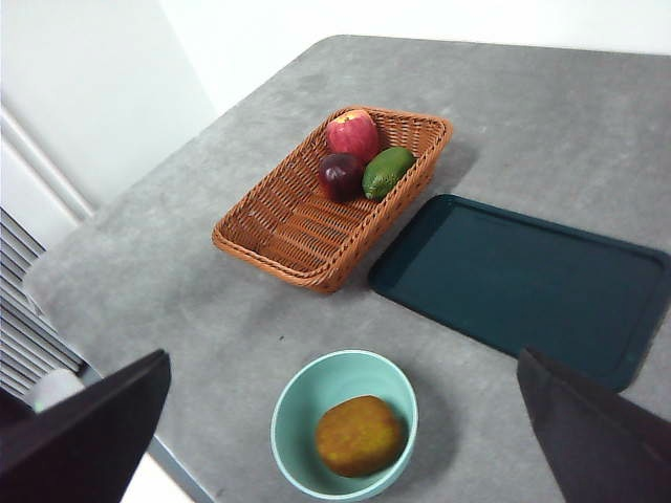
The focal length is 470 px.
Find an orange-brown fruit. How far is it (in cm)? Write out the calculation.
Pixel: (360, 436)
Edge pixels: (320, 457), (398, 418)
Apparent span = sqrt((398 - 320)^2 + (457 - 418)^2) = 87 px
Real span: about 7.0 cm
Distance from the camera = focal length * real span / apparent span = 470 * 7.0 / 87 = 37.8 cm
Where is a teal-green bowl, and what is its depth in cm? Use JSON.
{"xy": [315, 394], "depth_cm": 42.3}
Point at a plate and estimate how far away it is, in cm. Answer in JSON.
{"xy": [524, 278], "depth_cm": 47.6}
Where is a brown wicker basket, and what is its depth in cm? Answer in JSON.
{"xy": [304, 225], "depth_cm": 61.8}
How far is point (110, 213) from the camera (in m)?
0.795
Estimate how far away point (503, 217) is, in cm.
53.7
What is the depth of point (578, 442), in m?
0.096
